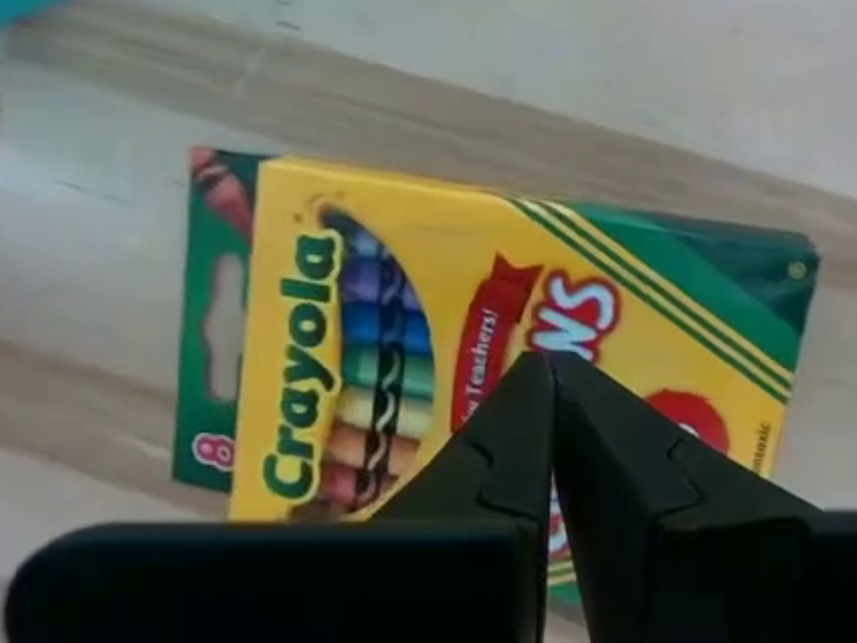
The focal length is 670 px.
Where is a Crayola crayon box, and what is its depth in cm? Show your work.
Pixel: (423, 278)
Edge pixels: (248, 337), (792, 381)
Span in pixels = sqrt((792 - 248)**2 + (381 - 337)**2) = 546 px
Real span ~ 9.4 cm
Depth = focal length * real span / span in pixels = 670 * 9.4 / 546 = 11.5 cm
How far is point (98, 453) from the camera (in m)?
0.143
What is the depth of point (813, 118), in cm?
11.4
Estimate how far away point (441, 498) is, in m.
0.062
